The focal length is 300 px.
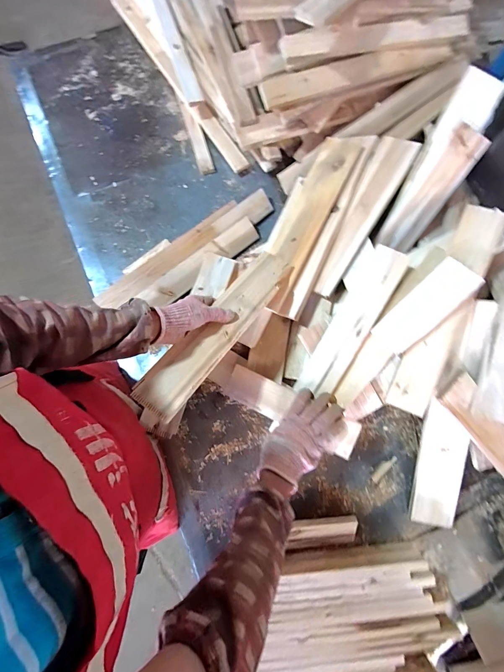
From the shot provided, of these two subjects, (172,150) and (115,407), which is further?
(172,150)

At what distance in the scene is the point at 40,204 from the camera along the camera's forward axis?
1.434m

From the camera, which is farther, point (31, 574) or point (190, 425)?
point (190, 425)

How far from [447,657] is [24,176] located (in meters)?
2.198

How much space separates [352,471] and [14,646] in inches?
23.92

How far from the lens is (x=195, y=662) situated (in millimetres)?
254

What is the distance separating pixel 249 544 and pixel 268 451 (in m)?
0.156

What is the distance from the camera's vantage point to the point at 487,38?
72.4 centimetres

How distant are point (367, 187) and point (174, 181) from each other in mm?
464

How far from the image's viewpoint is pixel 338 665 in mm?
511

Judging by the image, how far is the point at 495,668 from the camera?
0.542m

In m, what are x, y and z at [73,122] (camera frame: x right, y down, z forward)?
(-0.471, -0.562, 0.786)

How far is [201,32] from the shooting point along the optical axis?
75.9cm

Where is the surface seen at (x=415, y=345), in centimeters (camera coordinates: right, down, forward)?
(29.9, 1.7, 54.5)

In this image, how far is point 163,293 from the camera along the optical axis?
67.4 centimetres

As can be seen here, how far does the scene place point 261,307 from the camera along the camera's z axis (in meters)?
0.564

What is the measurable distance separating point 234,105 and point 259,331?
538mm

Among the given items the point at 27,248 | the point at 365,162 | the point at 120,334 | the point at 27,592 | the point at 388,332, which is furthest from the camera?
the point at 27,248

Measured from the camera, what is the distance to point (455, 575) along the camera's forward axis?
23.94 inches

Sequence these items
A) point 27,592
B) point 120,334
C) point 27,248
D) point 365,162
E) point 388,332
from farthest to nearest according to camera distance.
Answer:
point 27,248, point 365,162, point 388,332, point 120,334, point 27,592

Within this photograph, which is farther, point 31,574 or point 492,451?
point 492,451

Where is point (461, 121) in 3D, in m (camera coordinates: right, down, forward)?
(0.380, -0.389, 0.540)

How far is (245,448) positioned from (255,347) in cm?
21.8
